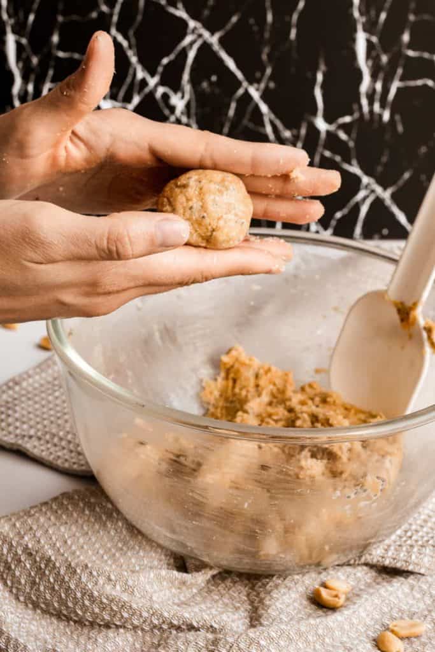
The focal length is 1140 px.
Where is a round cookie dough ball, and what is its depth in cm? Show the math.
Pixel: (209, 207)
Opposite edges: (169, 183), (247, 229)
Size in pixels = √((247 - 169)² + (229 - 183)²) = 91 px
Real size ≈ 4.5 cm
Distance = focal length × real size / size in pixels = 1140 × 4.5 / 91 = 56.4 cm
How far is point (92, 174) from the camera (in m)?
0.625
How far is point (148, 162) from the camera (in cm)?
61.6
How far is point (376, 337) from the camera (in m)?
0.639
